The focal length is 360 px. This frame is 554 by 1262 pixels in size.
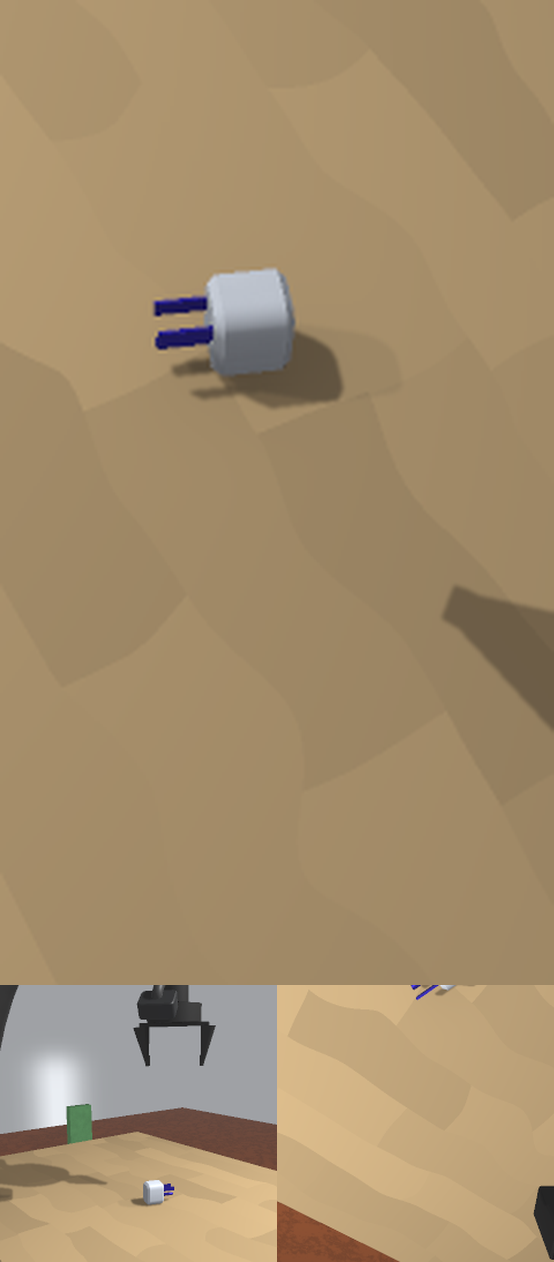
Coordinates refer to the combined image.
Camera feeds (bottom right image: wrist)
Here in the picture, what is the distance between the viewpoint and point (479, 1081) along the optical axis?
11.84 inches

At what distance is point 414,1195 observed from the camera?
36.5 cm

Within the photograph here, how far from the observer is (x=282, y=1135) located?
33.6 cm

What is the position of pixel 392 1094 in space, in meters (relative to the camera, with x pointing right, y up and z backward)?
(-0.020, 0.025, -0.310)

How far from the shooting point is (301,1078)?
1.006 ft

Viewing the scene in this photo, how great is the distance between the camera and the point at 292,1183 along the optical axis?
364mm

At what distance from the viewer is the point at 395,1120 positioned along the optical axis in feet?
1.058

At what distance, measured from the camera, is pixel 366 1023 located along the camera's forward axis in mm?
282

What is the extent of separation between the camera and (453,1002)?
27.1cm

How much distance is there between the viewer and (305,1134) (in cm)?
33.4
